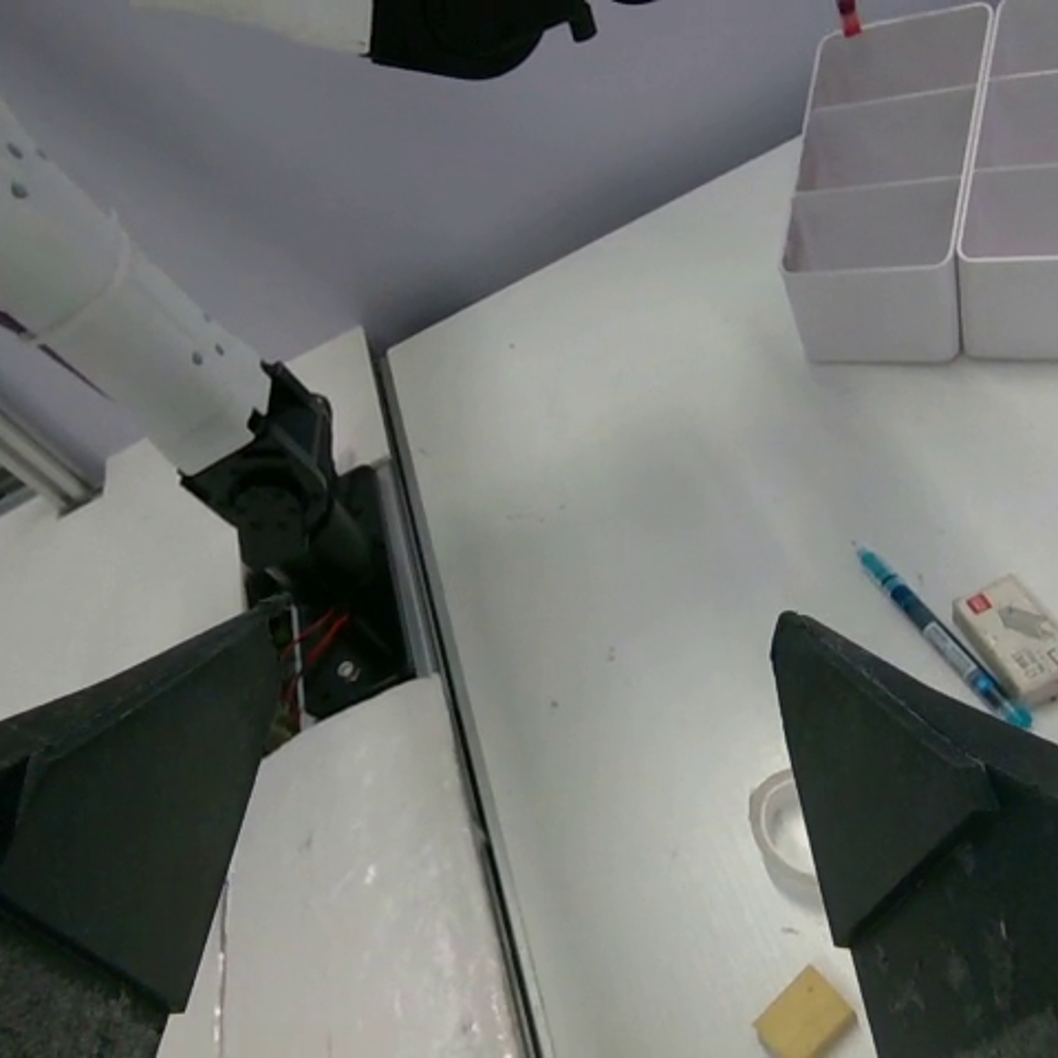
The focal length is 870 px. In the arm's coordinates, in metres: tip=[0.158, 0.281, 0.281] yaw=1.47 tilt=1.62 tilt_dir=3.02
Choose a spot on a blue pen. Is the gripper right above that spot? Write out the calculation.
Blue pen: at (882, 574)
Spot straight below the gripper: (788, 1008)
Gap right in the picture ≈ 0.079 m
Gap up in the picture ≈ 0.186 m
Picture right, in the arm's axes = (cos(yaw), sin(yaw)) = (cos(1.47), sin(1.47)) = (0.101, 0.995)
Picture up, in the arm's axes = (-sin(yaw), cos(yaw)) = (-0.995, 0.101)
Move = gap right · picture right + gap up · picture up = 0.079 · (0.101, 0.995) + 0.186 · (-0.995, 0.101) = (-0.177, 0.097) m
Goal = tip + move = (0.158, 0.281) + (-0.177, 0.097) = (-0.019, 0.378) m
Distance to move = √((-0.177)² + 0.097²) = 0.202 m
Lined up (within 0.02 m)? 0.202 ≥ 0.02, so no
